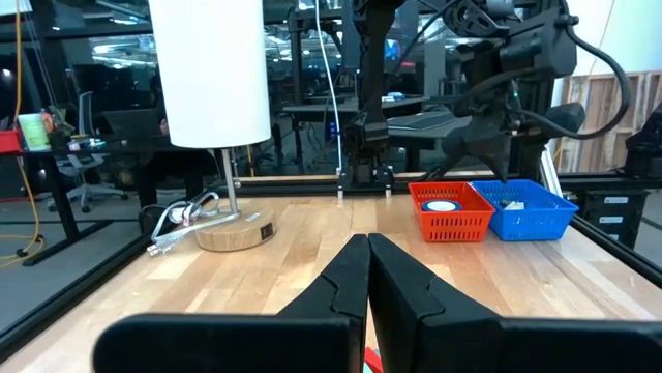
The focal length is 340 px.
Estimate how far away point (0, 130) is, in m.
2.199
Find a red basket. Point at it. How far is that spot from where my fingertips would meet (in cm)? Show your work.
Where the fingertips would meet: pixel (365, 248), depth ~ 11.0 cm
Red basket: pixel (456, 226), depth ~ 52.4 cm
Ahead = object depth - fingertip depth = 52.4 - 11.0 = 41.4 cm
Right of the fingertips ~ 18.2 cm
Down from the fingertips ~ 3.8 cm
Straight-line distance = sqrt(ahead**2 + right**2 + down**2) = sqrt(41.4**2 + 18.2**2 + 3.8**2) = 45.4 cm
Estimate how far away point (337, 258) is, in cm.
8.5
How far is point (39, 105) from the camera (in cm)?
327.4
